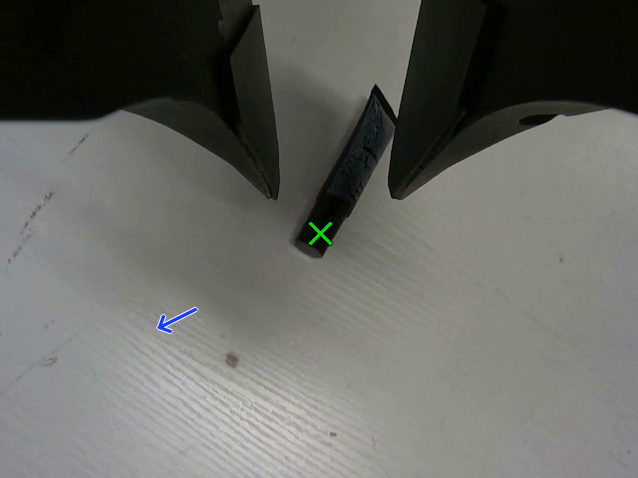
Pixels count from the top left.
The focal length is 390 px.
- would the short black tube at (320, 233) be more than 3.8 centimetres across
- No.
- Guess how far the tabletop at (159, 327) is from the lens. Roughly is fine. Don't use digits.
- Seventeen centimetres.
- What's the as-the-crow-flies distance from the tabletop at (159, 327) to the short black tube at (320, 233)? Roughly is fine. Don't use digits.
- Eight centimetres.
